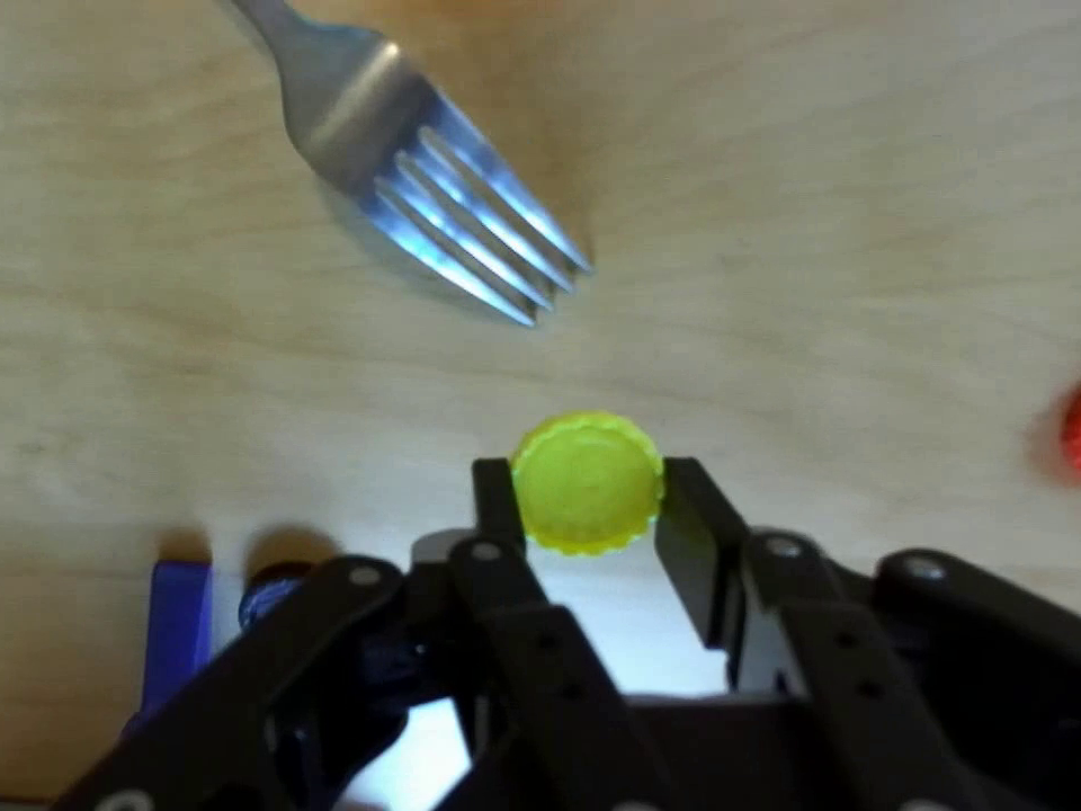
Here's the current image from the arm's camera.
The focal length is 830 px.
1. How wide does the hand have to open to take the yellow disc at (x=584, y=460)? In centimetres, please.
2.8 centimetres
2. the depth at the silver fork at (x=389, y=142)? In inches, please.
6.3 inches
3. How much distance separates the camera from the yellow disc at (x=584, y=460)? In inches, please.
6.1 inches
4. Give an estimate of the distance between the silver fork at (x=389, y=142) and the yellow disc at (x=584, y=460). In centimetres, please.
7.1 centimetres
